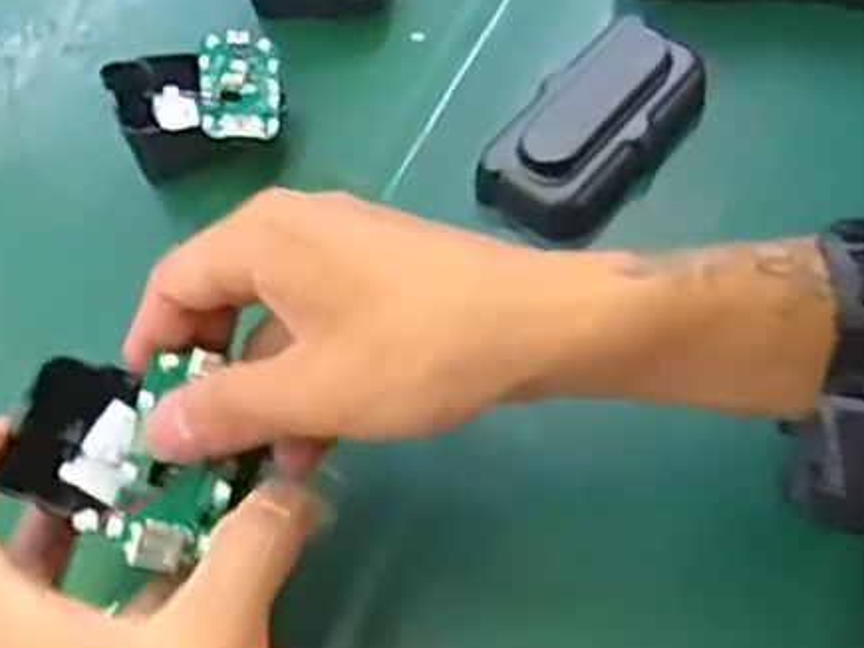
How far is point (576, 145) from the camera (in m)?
0.47
